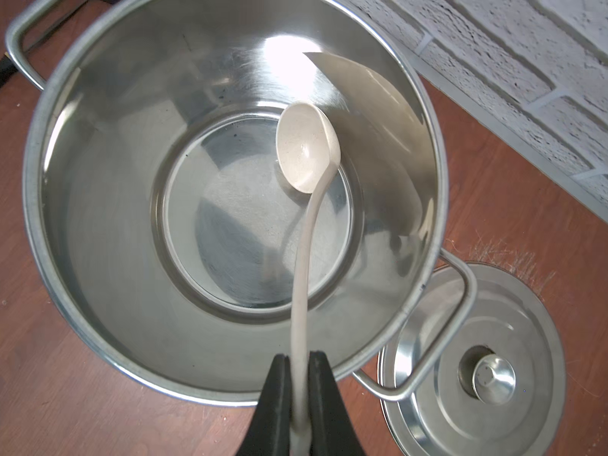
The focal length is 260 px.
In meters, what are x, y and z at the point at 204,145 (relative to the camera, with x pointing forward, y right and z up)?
(0.316, -0.124, 0.096)

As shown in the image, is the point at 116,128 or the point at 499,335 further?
the point at 499,335

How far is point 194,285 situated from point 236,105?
20.5 centimetres

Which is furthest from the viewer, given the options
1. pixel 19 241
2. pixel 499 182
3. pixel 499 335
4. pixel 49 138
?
pixel 499 182

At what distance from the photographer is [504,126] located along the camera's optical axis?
400 millimetres

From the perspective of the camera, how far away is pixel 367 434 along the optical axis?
32.0 cm

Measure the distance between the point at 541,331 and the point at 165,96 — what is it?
20.80 inches

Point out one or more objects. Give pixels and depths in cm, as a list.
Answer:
- cream-beige plastic ladle [308, 146]: 25.7 cm
- large shiny stainless-steel stockpot [34, 190]: 14.6 cm

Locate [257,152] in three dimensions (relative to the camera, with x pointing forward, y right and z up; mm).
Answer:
(322, -59, 89)

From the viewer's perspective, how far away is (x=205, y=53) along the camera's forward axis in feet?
0.744

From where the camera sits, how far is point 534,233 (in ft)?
1.221

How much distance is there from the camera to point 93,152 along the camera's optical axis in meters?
0.193

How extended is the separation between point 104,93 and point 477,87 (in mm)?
455

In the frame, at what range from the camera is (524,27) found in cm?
29.0

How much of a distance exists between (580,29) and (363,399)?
45.6 centimetres

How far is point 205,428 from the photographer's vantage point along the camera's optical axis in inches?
11.76

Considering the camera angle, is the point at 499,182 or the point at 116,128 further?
the point at 499,182

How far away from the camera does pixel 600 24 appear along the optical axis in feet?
0.856
